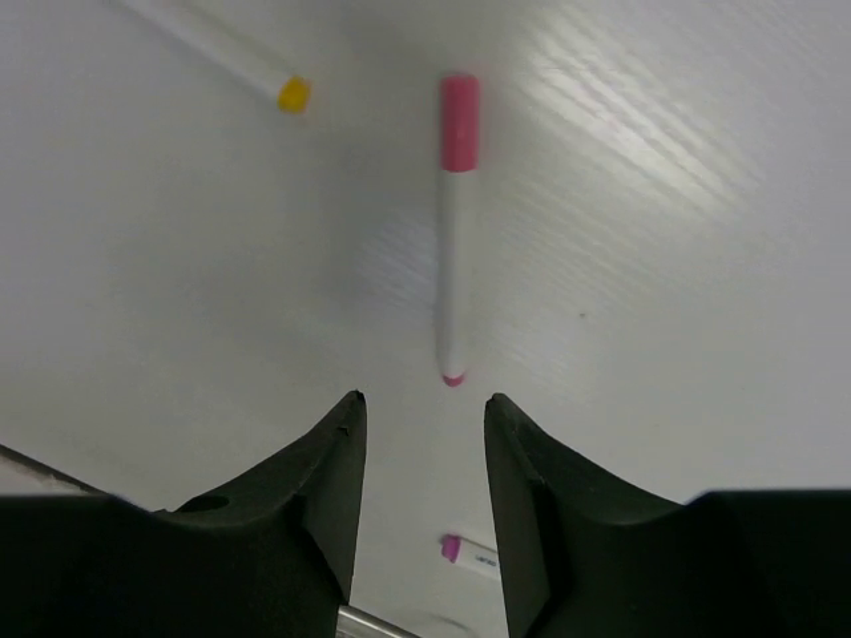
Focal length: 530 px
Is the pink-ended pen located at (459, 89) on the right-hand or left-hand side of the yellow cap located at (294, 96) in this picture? right
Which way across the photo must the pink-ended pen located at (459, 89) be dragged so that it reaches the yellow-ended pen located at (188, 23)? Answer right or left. left
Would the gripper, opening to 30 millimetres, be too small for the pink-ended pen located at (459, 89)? no
